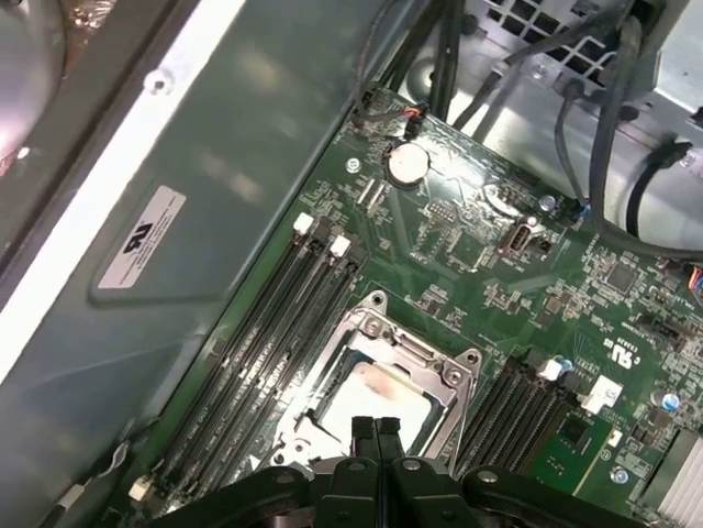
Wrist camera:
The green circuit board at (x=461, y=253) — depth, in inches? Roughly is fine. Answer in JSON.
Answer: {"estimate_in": 9}
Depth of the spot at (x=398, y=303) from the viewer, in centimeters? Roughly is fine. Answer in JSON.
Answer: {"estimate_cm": 22}
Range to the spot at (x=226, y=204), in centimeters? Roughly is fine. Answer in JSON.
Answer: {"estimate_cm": 15}
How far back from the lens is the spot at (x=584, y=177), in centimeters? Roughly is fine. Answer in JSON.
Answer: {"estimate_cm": 23}
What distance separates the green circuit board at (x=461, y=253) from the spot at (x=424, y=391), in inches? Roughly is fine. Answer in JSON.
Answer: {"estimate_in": 3}
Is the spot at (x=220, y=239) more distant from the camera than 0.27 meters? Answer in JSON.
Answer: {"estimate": false}
